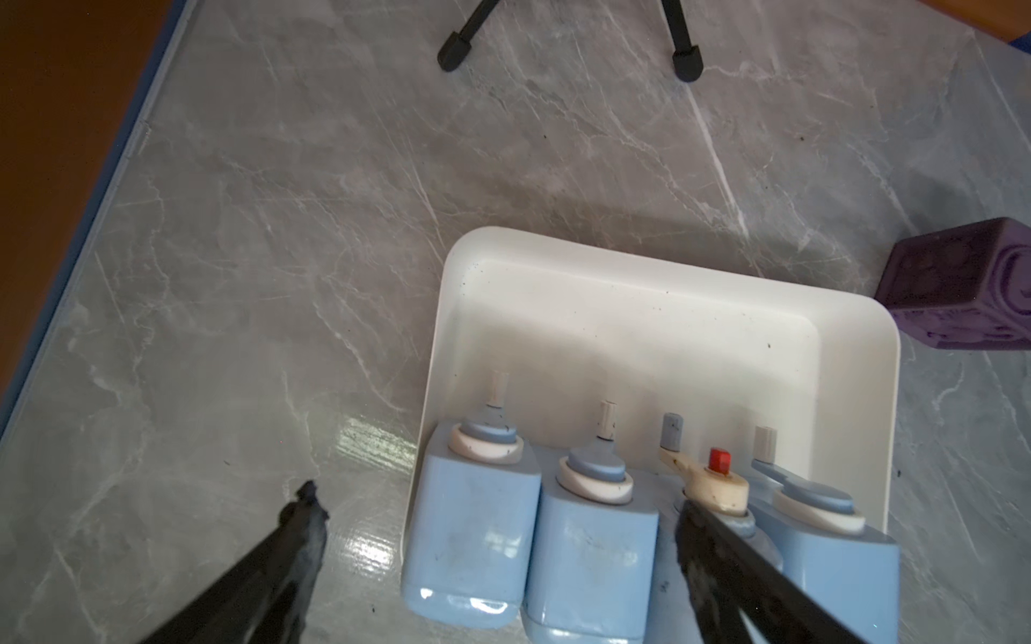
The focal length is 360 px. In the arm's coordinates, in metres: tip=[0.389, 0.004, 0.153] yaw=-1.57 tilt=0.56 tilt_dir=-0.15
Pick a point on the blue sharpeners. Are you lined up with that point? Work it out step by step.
Blue sharpeners: pixel (473, 529)
Where the gripper would land: (491, 453)
Offset right in the image ≈ -0.007 m
Offset up in the image ≈ -0.028 m
Image right, in the arm's axes = (cos(yaw), sin(yaw)) = (cos(-1.57), sin(-1.57)) = (0.001, -1.000)
Image up, in the arm's axes = (-sin(yaw), cos(yaw)) = (1.000, 0.001)
Move = offset right × image right + offset up × image up = -0.007 × (0.001, -1.000) + (-0.028) × (1.000, 0.001) = (-0.028, 0.007) m
Goal = tip + move = (0.389, 0.004) + (-0.028, 0.007) = (0.361, 0.011) m
Length of the move = √((-0.028)² + 0.007²) = 0.029 m
Lined up (within 0.02 m)? 0.029 ≥ 0.02, so no
